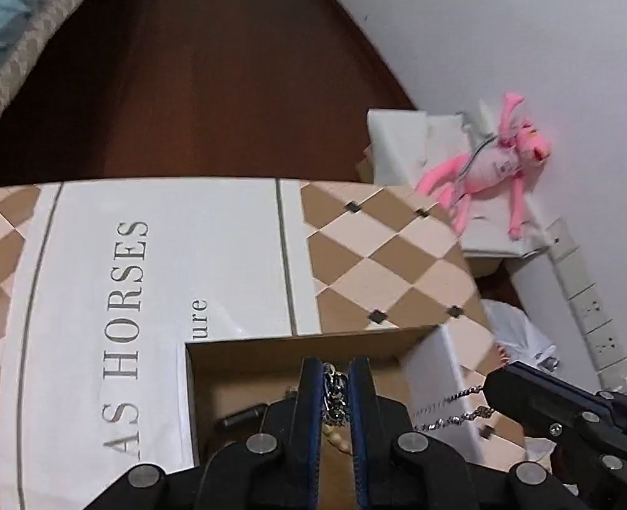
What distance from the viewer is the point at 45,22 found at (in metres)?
0.53

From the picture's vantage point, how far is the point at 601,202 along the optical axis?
621 millimetres

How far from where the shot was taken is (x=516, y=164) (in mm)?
762

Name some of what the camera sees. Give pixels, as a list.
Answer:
- thick silver link chain (334,394)

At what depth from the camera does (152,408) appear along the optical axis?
0.24m

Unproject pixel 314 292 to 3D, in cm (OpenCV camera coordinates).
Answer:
(0.1, 3.3, 32.8)

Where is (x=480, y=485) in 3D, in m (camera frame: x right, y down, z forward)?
(0.036, 0.050, 0.066)

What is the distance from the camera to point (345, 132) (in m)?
1.21

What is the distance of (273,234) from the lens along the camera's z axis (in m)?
0.35

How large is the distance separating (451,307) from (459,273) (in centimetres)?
4.5

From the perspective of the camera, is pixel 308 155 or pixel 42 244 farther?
pixel 308 155

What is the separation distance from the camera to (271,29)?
4.958 feet

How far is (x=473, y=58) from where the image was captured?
0.92m

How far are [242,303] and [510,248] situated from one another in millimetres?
707

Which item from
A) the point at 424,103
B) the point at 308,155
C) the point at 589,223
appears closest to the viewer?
the point at 589,223

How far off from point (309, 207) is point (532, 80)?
0.74m

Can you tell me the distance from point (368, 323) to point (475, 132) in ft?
2.52

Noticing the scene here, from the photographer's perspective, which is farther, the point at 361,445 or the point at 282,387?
the point at 282,387
